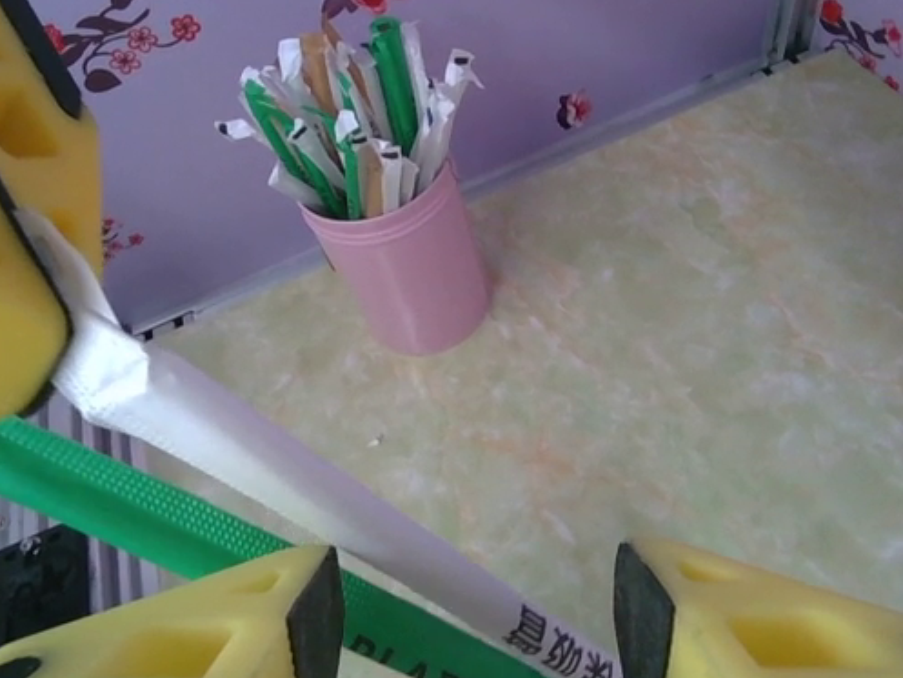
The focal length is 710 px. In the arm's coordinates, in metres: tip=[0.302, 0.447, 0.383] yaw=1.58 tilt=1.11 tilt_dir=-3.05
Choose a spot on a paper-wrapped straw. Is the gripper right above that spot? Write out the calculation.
Paper-wrapped straw: pixel (242, 468)
Going straight down, the gripper lands at: (478, 573)
Error right in the picture ≈ -0.022 m
Error up in the picture ≈ 0.006 m
Picture right, in the arm's axes = (cos(yaw), sin(yaw)) = (cos(1.58), sin(1.58)) = (-0.009, 1.000)
Picture up, in the arm's axes = (-sin(yaw), cos(yaw)) = (-1.000, -0.009)
Move = error right × picture right + error up × picture up = -0.022 × (-0.009, 1.000) + 0.006 × (-1.000, -0.009) = (-0.006, -0.022) m
Goal = tip + move = (0.302, 0.447) + (-0.006, -0.022) = (0.296, 0.425) m
Length of the move = √((-0.006)² + (-0.022)²) = 0.023 m
Lined up (within 0.02 m)? 0.023 ≥ 0.02, so no
